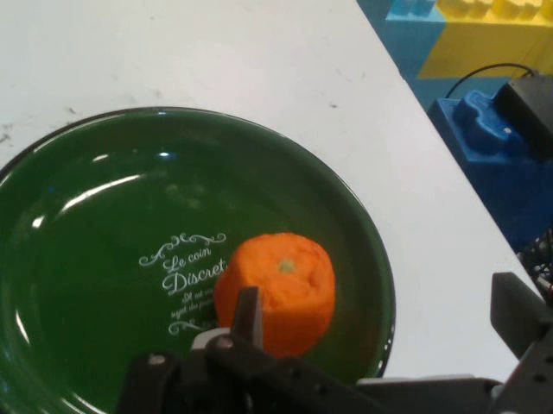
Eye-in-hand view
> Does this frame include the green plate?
yes
